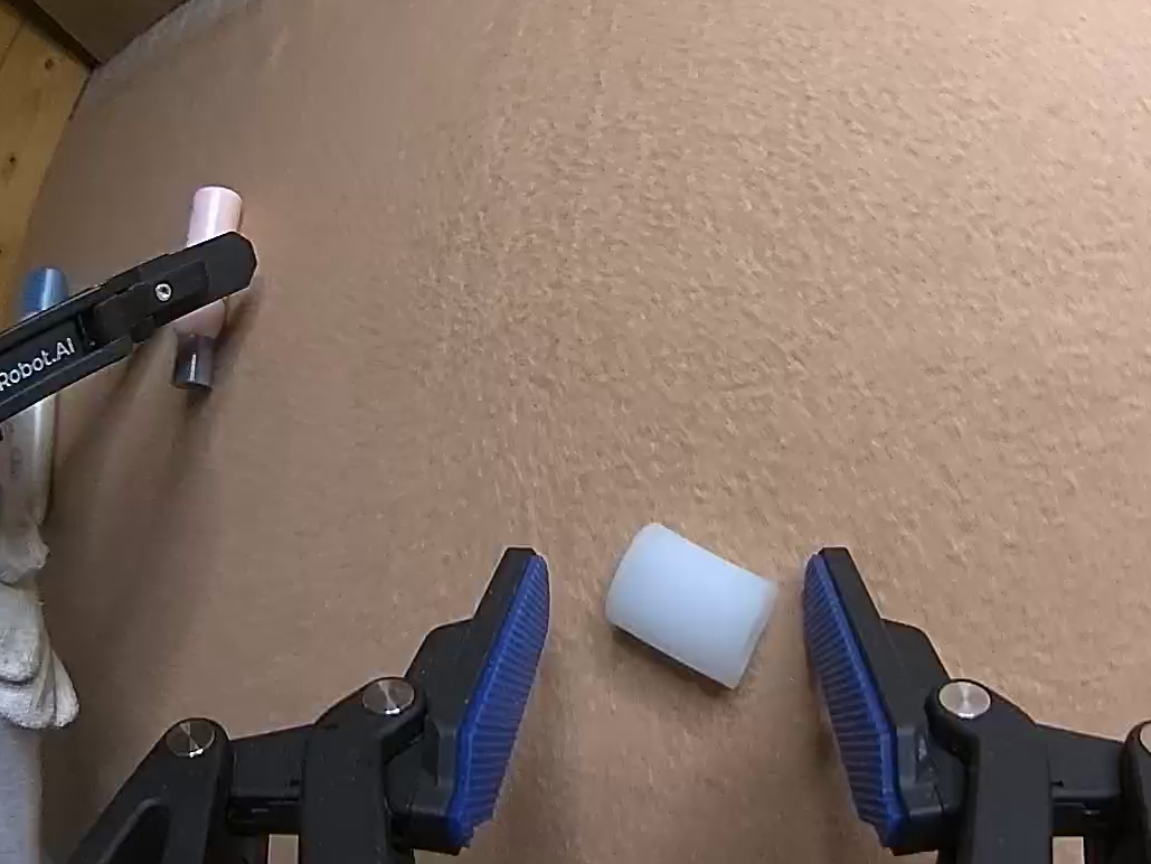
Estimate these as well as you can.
Q: If the pink bottle at pixel <209, 218> and the short white cylinder at pixel <691, 618> were towed in a line straight toward the camera, would the pink bottle at pixel <209, 218> be in front?
(A) no (B) yes
A: A
Q: For a grab at the centre of this view, which way should the robot correct to get the pink bottle at pixel <209, 218>, left or right?
(A) left (B) right
A: A
Q: Using pixel coordinates with the origin at the top-left corner, does the pink bottle at pixel <209, 218> have a smaller x value than the short white cylinder at pixel <691, 618>?
(A) no (B) yes
A: B
Q: Suppose the short white cylinder at pixel <691, 618> and the pink bottle at pixel <209, 218> were aligned directly in front of the lens, one behind the other. Which would be hidden, the short white cylinder at pixel <691, 618> or the pink bottle at pixel <209, 218>?
(A) the short white cylinder (B) the pink bottle
A: B
Q: With image rows numbered from the top starting at zero, is the row number of the pink bottle at pixel <209, 218> smaller than that of the short white cylinder at pixel <691, 618>?
(A) no (B) yes
A: B
